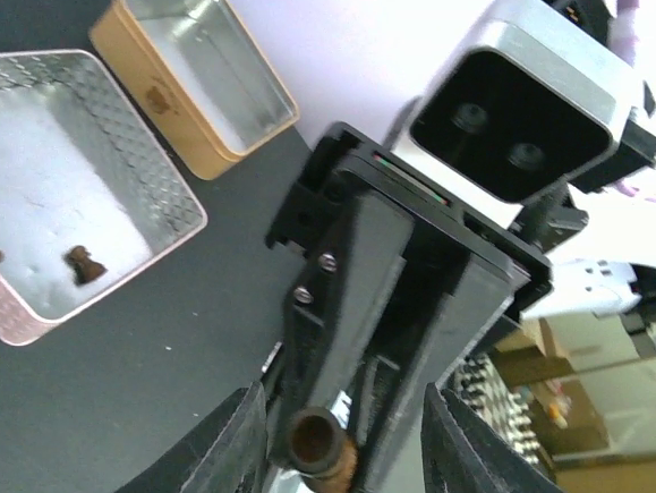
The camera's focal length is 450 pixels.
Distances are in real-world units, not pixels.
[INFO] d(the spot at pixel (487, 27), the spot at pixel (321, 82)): 628 mm.
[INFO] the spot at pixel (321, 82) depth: 690 mm.
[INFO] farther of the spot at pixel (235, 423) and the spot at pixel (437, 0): The spot at pixel (437, 0).
